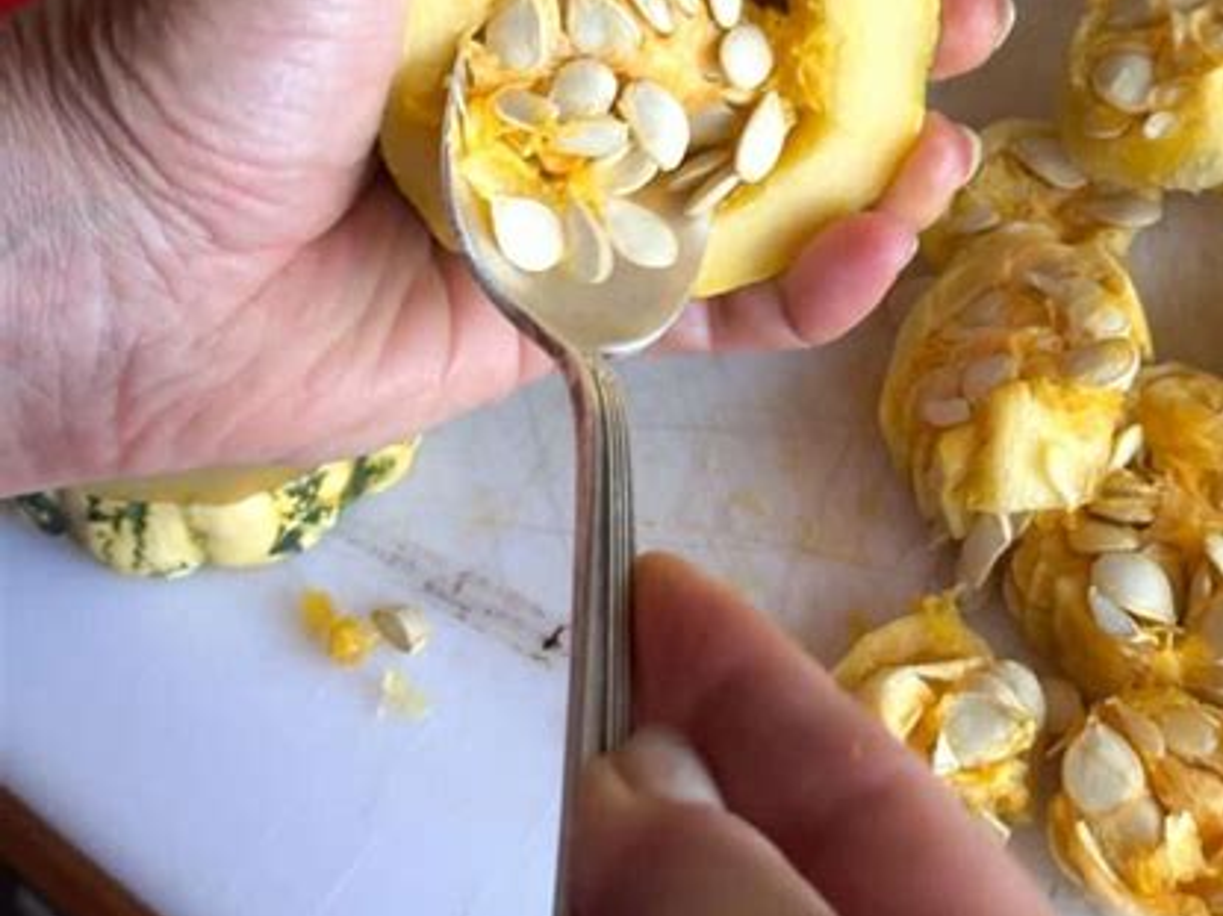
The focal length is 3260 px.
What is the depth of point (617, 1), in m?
0.541
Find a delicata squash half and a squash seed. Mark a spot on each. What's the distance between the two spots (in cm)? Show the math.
Delicata squash half: at (664, 30), depth ≈ 54.5 cm
Squash seed: at (1100, 770), depth ≈ 55.3 cm
Gap across the image ≈ 14.5 cm
Depth gap = 55.3 - 54.5 = 0.8 cm
Straight-line distance = √(gap across the image² + depth gap²) = √(14.5² + 0.8²) = 14.5 cm
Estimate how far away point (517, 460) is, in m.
0.609
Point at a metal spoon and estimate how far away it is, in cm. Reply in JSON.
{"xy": [602, 481], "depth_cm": 47.6}
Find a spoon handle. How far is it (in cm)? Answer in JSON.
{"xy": [596, 643], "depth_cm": 43.9}
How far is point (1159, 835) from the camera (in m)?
0.549
